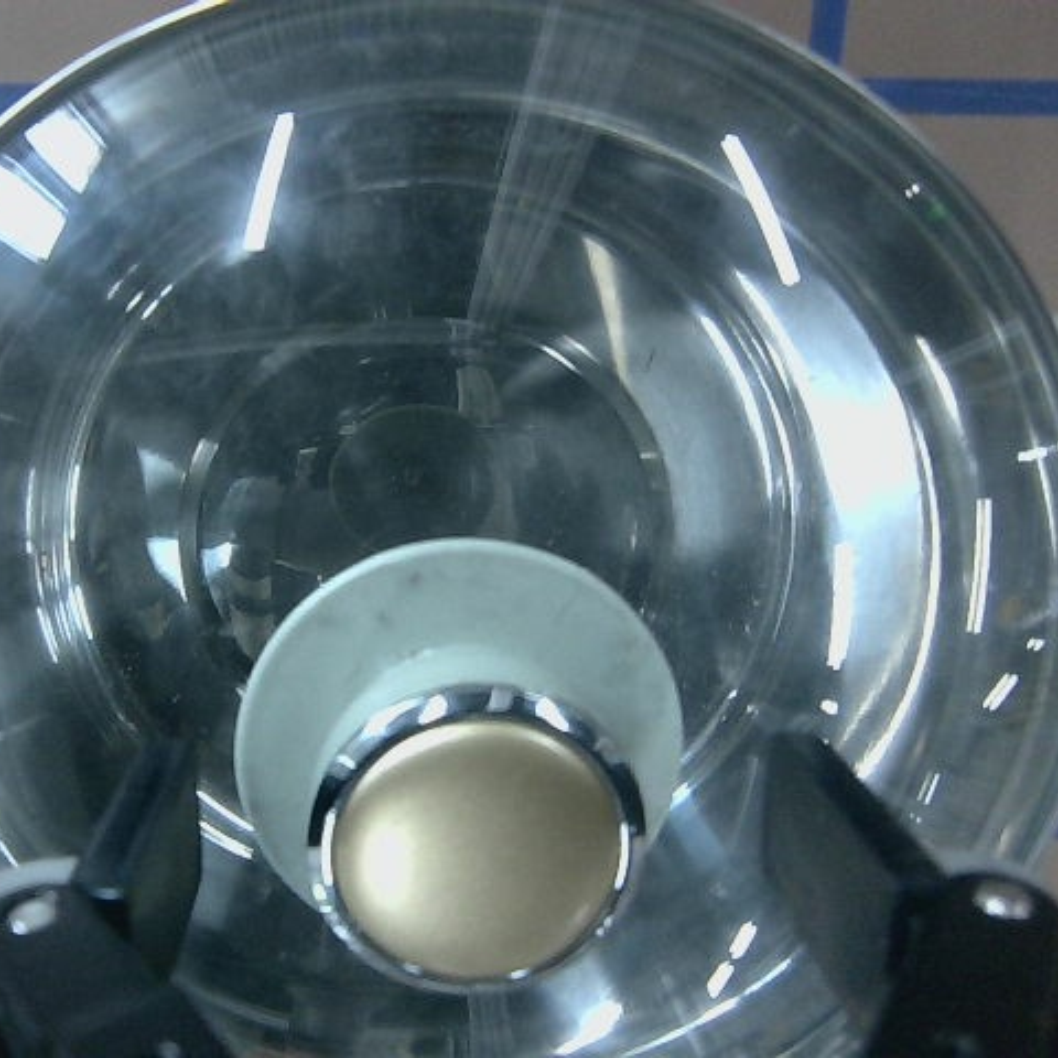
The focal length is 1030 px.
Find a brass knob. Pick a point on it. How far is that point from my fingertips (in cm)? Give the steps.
Where the fingertips would meet: pixel (480, 775), depth ≈ 15.9 cm
Brass knob: pixel (490, 847), depth ≈ 13.6 cm
Ahead = object depth - fingertip depth = 13.6 - 15.9 = -2.3 cm
Right of the fingertips ≈ 0.0 cm
Down from the fingertips ≈ 0.4 cm
Distance = √(ahead² + right² + down²) = √((-2.3)² + 0.0² + 0.4²) = 2.3 cm
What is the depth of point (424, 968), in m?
0.140
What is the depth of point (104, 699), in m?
0.263
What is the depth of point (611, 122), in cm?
18.7
